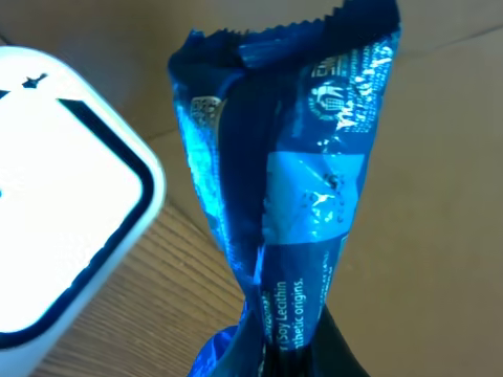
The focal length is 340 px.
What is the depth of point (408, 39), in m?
0.161
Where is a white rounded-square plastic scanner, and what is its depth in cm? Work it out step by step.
Pixel: (28, 189)
Edges: (60, 62), (60, 336)
Size in the image = 336 - 62 = 274 px
Actual size ~ 10.6 cm
Distance = focal length * actual size / size in the image = 340 * 10.6 / 274 = 13.2 cm
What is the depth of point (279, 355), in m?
0.065
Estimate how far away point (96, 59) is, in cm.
19.8
